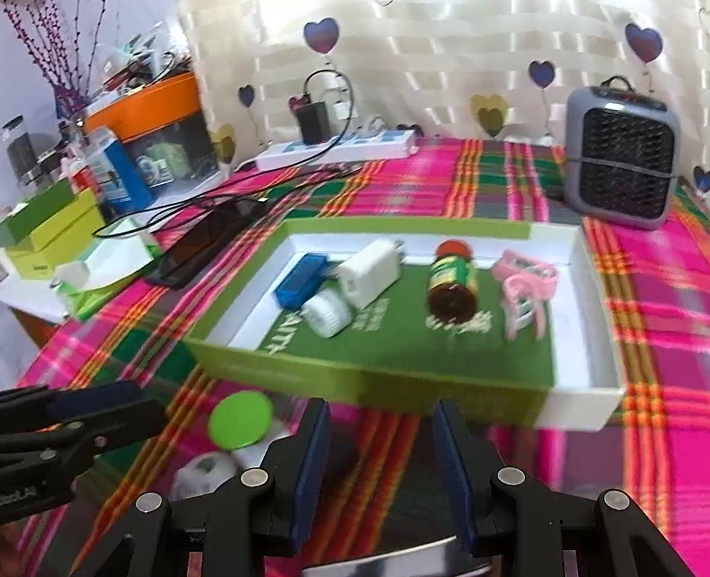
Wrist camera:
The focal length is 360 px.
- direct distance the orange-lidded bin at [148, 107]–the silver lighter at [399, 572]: 67cm.
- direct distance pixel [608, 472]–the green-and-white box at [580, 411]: 4cm.
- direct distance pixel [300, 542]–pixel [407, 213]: 32cm.
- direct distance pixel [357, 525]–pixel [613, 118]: 35cm.
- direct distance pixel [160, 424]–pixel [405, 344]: 14cm.
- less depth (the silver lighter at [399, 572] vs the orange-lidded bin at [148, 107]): The silver lighter.
